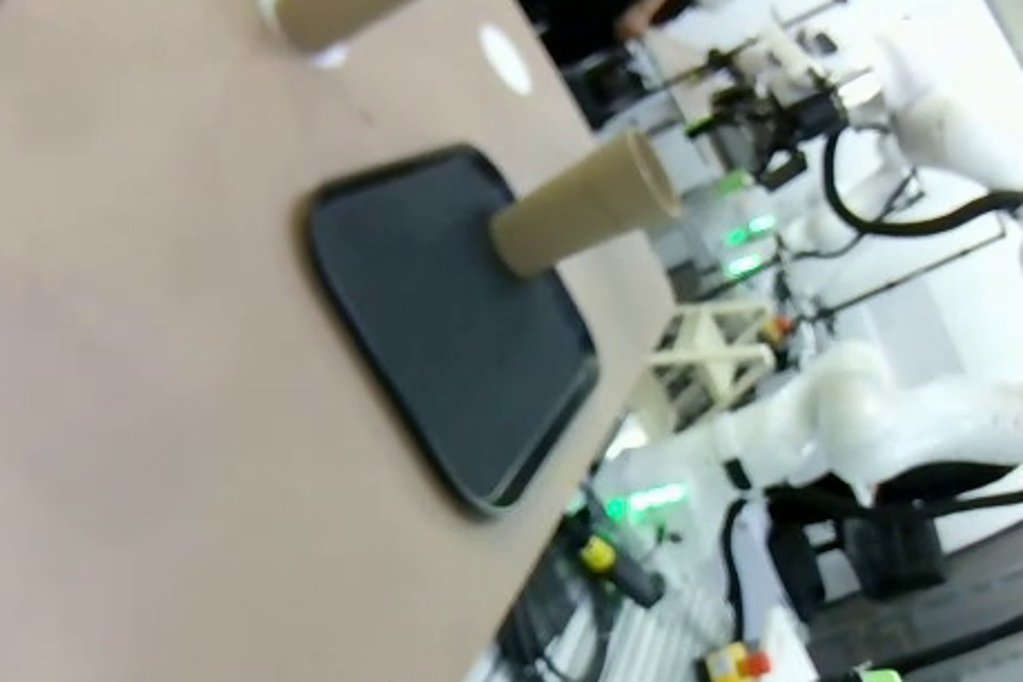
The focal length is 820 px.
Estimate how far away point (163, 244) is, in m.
0.397
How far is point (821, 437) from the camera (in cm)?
101.2
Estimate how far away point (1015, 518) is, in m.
3.760
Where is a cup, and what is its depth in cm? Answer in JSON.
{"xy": [616, 190], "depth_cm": 67.1}
